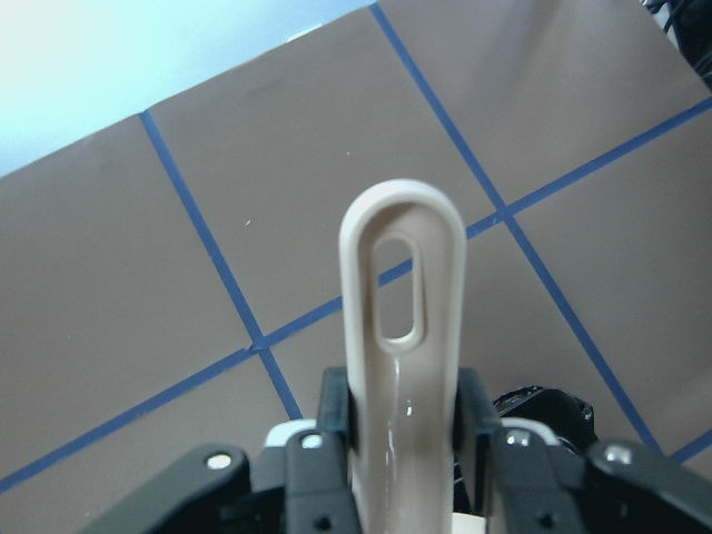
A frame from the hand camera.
<question>What's the depth of the point at (595, 145) in this frame? No need to be exact. Reply in plain English.</question>
<answer>47 cm or so.</answer>
<question>delta depth the point at (283, 77) vs the point at (168, 391)? No need to be exact. Reply in plain English.</question>
<answer>Roughly 7 cm farther from the camera.</answer>
<question>I need to know if the point at (632, 280) is closer than 20 cm to the camera. Yes or no?</question>
<answer>no</answer>
<question>In terms of depth, which comes first from the camera: the point at (389, 453) or the point at (473, 151)? Reply in plain English.</question>
<answer>The point at (389, 453) is closer to the camera.</answer>
<question>Tell me how far into the scene the point at (402, 287) sits, measured from the camera. No need to be exact. Reply in plain English.</question>
<answer>44 cm or so.</answer>
